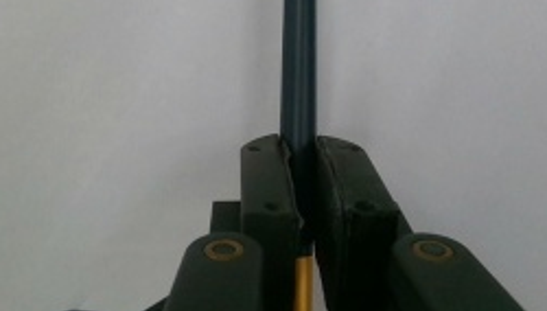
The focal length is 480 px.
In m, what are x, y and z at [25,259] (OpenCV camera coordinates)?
(-0.063, 0.026, 0.116)

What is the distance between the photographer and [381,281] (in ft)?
0.254

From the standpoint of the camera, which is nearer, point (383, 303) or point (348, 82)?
point (383, 303)

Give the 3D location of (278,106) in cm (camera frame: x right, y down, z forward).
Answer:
(0.1, -1.1, 11.3)

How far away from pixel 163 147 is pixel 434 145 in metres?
0.066

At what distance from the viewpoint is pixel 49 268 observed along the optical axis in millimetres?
116

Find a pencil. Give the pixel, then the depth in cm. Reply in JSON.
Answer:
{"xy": [296, 53], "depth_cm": 9.7}

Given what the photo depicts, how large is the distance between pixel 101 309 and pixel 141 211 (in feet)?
0.089

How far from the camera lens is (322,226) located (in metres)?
0.087

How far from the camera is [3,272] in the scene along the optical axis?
0.382 feet

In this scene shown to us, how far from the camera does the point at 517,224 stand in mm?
117

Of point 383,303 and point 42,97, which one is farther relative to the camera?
point 42,97

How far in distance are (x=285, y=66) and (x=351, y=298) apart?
49 millimetres

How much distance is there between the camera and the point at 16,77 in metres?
0.116

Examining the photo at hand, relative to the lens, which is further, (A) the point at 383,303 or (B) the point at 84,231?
(B) the point at 84,231

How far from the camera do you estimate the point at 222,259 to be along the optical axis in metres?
0.069

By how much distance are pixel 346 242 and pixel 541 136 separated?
0.069 metres

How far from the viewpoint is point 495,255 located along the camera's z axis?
11.7cm
